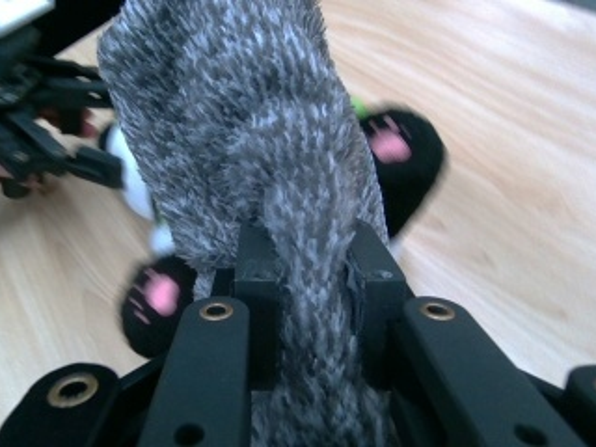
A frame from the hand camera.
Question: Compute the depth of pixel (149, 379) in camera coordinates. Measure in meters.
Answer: 0.065m

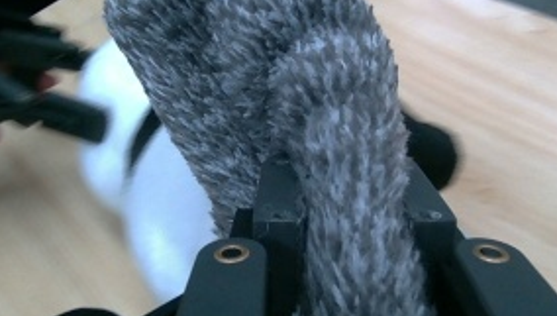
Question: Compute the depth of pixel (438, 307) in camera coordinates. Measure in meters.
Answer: 0.073m

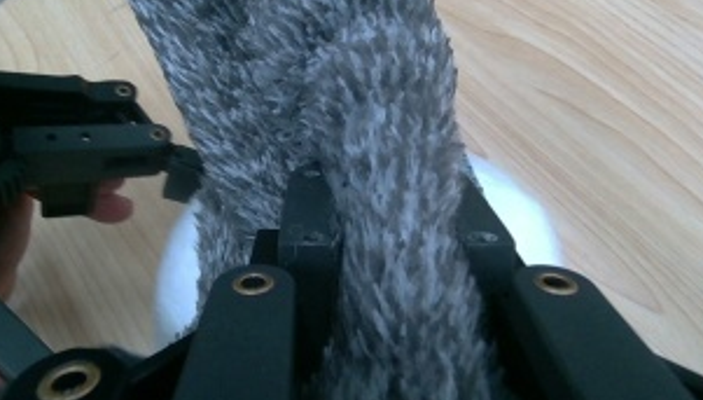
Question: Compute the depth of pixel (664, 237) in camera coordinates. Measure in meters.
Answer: 0.227m

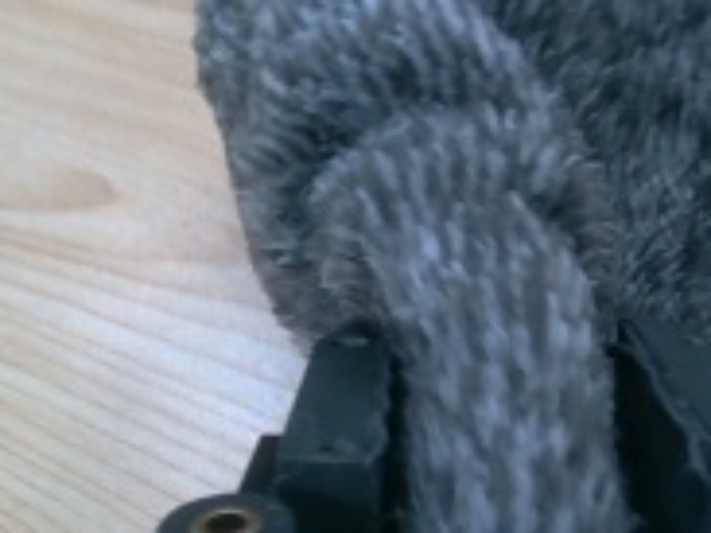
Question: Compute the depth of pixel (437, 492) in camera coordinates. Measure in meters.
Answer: 0.075m

